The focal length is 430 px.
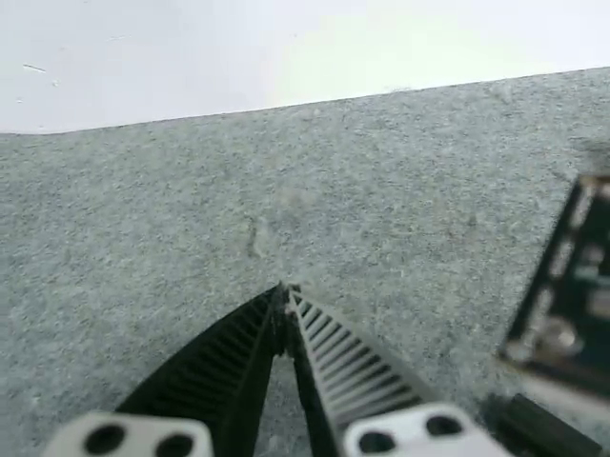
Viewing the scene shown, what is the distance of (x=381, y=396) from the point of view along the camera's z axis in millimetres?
84

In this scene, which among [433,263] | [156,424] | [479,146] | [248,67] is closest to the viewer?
[156,424]

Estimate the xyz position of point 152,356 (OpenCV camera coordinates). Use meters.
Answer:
(-0.088, 0.073, 0.247)

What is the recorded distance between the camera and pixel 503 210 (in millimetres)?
286

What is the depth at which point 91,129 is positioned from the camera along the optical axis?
0.50m

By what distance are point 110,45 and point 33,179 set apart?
0.511ft

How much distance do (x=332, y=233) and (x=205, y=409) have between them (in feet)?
0.72

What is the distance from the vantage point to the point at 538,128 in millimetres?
352

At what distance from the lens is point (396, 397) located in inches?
3.29

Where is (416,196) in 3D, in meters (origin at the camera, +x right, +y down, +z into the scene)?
(0.081, -0.024, 0.313)

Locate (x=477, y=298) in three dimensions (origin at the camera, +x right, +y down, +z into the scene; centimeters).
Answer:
(9.6, 3.8, 23.8)

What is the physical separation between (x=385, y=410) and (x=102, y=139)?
480 millimetres

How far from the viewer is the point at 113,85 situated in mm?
464

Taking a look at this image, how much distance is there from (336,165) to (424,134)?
8.3 cm

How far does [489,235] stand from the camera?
272 millimetres

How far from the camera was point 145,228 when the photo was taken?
341 mm

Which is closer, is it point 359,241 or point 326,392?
point 326,392

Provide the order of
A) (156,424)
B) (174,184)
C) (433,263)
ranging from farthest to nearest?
(174,184)
(433,263)
(156,424)

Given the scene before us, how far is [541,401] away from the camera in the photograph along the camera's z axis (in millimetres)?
192

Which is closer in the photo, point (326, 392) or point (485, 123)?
point (326, 392)

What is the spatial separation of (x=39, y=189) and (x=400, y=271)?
0.36 m

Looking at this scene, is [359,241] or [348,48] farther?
[348,48]

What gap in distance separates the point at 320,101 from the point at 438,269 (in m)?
0.26
